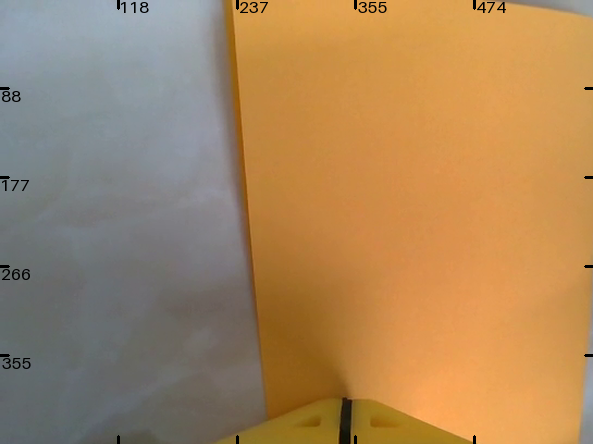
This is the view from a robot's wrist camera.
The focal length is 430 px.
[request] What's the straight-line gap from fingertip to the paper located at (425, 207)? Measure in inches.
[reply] About 2.0in.
